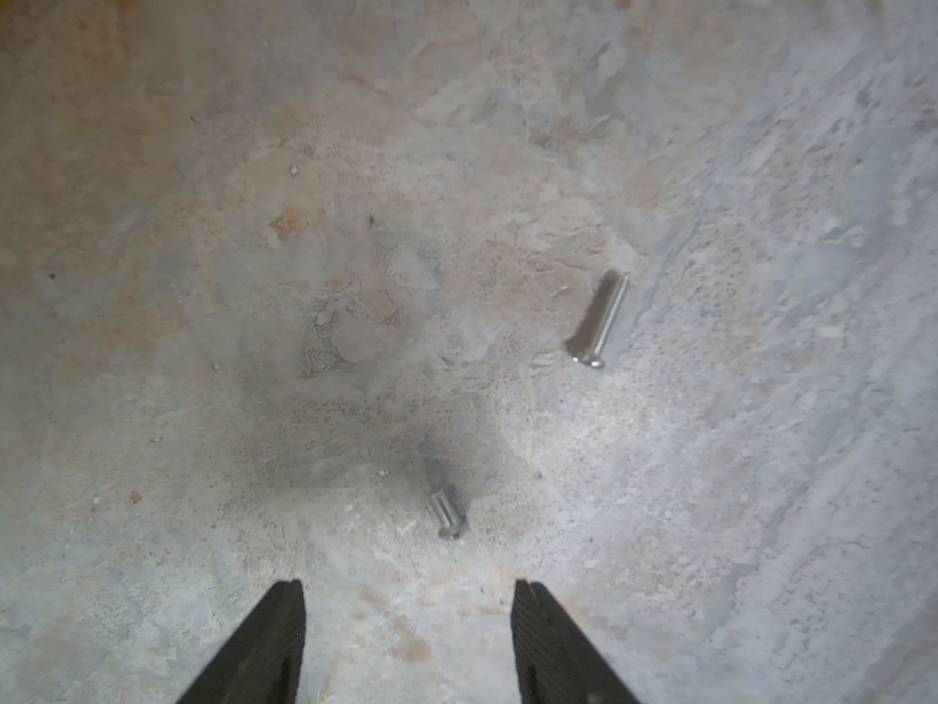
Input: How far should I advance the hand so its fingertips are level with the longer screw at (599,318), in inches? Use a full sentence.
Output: The remaining forward travel before the fingers are even with the longer screw at (599,318) is 1.4 in.
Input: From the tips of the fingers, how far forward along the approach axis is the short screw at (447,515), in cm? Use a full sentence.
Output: The axial distance from the jaws to the short screw at (447,515) is 2.4 cm.
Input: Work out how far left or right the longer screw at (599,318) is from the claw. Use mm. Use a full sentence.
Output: Seen from the wrist camera, the longer screw at (599,318) is offset from the fingertips by 46 mm to the right.
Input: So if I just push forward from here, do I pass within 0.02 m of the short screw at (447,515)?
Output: yep
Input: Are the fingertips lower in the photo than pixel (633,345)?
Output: Yep.
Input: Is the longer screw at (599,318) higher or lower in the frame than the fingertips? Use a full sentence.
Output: In the frame, the longer screw at (599,318) appears higher than the fingertips.
